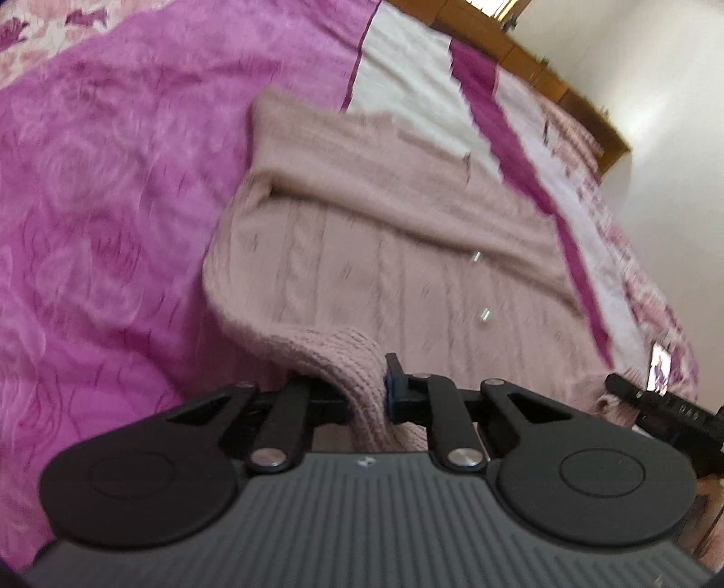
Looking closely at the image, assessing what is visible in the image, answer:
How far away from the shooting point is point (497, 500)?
0.047 metres

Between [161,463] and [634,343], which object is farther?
[634,343]

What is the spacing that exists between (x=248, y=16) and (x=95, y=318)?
26.65 inches

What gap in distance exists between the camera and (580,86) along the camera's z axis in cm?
222.4

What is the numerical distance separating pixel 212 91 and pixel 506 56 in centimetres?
262.7

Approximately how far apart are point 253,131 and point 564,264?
475 mm

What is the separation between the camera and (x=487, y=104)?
2.770ft

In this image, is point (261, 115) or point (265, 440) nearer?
point (265, 440)

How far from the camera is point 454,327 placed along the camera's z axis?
277 mm

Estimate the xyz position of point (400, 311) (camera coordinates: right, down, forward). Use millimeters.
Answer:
(26, 27, 260)

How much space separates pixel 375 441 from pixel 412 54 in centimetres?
93.9

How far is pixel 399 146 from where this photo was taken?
0.418 meters

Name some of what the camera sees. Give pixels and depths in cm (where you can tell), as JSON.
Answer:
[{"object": "dusty-pink cable-knit sweater", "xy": [385, 253]}, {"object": "wooden headboard", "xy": [557, 82], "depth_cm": 198.0}, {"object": "phone", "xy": [659, 372]}]

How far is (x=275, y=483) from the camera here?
0.052m

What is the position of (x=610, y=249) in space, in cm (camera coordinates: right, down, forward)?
(60.2, -7.0, 67.3)

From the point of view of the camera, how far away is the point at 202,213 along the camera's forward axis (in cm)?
21.9

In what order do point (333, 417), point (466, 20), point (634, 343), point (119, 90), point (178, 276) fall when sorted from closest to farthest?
point (333, 417) < point (178, 276) < point (119, 90) < point (634, 343) < point (466, 20)

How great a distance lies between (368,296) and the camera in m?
0.253
